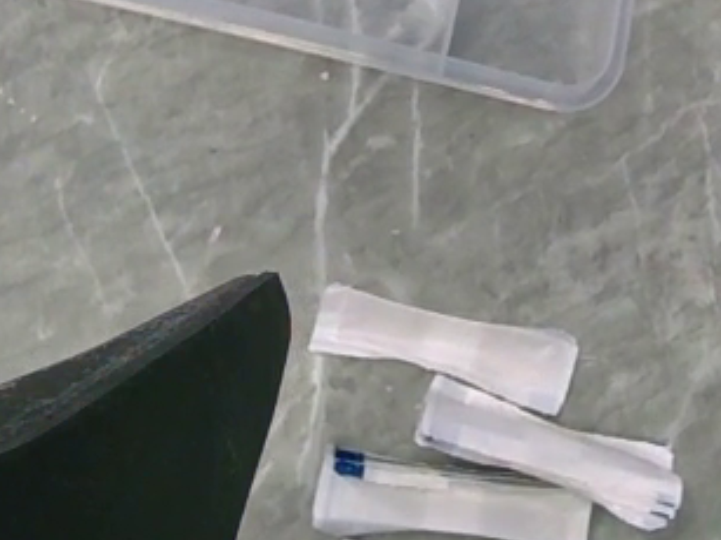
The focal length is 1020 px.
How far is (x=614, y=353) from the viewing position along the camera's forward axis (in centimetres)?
33.4

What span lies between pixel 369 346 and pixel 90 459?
0.22m

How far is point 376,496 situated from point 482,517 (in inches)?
1.28

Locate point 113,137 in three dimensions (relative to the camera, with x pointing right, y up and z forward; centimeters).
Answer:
(-7.5, 4.3, 34.4)

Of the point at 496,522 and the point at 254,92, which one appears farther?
the point at 254,92

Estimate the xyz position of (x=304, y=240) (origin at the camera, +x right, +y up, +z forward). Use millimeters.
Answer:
(-16, 10, 339)

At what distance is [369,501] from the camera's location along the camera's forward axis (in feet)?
1.05

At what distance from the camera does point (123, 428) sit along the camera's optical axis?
11.0 cm

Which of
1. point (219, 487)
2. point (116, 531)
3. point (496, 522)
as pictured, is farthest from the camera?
point (496, 522)

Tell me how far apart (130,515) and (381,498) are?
0.21 metres

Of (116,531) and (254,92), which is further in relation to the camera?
(254,92)

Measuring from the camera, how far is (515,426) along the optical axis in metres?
0.32

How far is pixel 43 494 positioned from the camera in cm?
9.8

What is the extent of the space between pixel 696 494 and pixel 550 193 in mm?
112

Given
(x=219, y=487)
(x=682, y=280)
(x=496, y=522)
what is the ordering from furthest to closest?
(x=682, y=280), (x=496, y=522), (x=219, y=487)

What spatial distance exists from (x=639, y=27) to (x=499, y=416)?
0.15m

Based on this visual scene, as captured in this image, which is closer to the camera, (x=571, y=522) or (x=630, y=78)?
(x=571, y=522)

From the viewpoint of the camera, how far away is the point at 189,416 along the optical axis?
0.13m

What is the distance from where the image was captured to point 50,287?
1.105ft

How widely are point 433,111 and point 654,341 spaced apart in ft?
0.36

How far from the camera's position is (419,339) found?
32.8 cm

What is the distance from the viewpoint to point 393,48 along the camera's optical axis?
1.068ft

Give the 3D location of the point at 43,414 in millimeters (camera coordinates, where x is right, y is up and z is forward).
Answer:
(-27, -13, 103)
